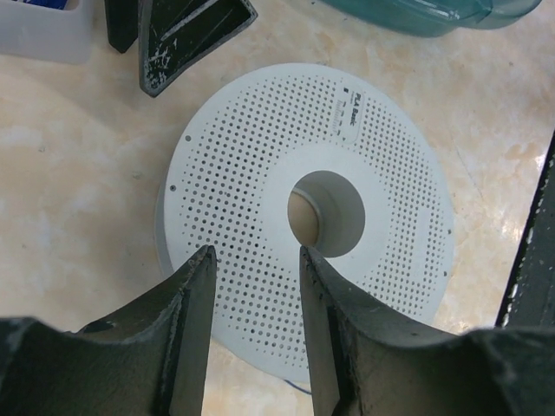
How far is the spot at pixel (489, 180) from me, looking through this camera?
38.9 cm
Give me the depth of the spot at pixel (456, 213).
36.4 cm
The spot at pixel (484, 207) vs the spot at pixel (229, 127), which is nearer the lens?
the spot at pixel (229, 127)
How far back from the lens is the spot at pixel (198, 378)?
10.9 cm
Report the depth value at the spot at pixel (207, 390).
25.2 cm
Let me know whether the spot at pixel (454, 48) is farther from the camera than 80 cm. Reply YES or NO.
NO
